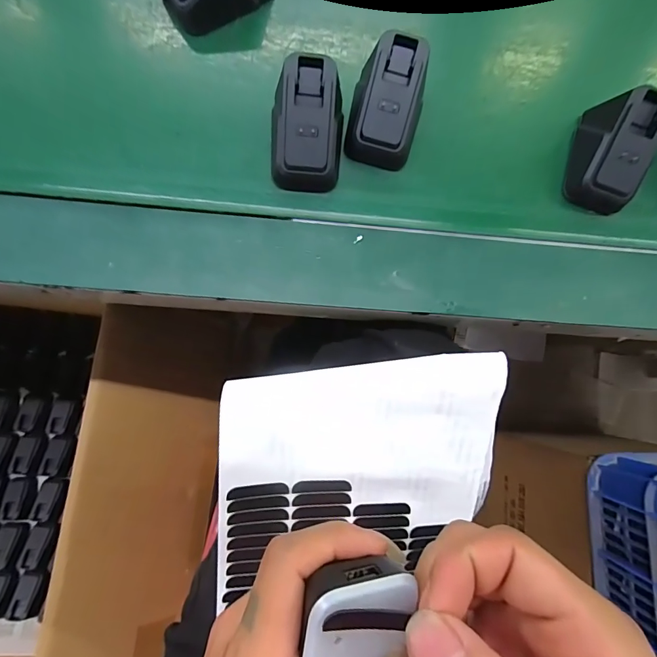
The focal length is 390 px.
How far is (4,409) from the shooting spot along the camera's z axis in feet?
2.131

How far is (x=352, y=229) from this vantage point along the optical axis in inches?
9.63

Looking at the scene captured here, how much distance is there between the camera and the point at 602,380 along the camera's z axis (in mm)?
1005

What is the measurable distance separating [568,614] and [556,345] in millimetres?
975

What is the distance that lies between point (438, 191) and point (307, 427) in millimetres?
175

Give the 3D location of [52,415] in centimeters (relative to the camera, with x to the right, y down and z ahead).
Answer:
(-45.0, 14.2, 64.4)

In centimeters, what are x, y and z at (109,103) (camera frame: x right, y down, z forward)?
(-90.6, -92.8, 162.9)

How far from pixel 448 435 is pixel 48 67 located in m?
1.955

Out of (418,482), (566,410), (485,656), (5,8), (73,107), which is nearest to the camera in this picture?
(485,656)

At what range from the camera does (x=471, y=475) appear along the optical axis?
0.255 m

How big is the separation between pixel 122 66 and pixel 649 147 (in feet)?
6.210

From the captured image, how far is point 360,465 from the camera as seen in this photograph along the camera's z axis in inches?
9.66

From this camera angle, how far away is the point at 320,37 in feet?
0.882

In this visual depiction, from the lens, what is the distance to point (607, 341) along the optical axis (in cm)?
99.2

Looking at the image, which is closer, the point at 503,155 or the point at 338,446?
the point at 338,446

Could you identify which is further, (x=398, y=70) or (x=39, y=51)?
(x=39, y=51)

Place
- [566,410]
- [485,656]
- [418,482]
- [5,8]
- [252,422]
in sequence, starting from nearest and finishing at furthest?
[485,656] → [252,422] → [418,482] → [566,410] → [5,8]

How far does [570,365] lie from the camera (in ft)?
3.261

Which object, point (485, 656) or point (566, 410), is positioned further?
point (566, 410)

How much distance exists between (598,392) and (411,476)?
99.1 centimetres

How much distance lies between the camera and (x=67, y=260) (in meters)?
0.229

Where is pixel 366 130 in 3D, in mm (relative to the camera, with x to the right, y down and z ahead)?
(23, -120, 240)

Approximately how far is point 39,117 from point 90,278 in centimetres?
186.3
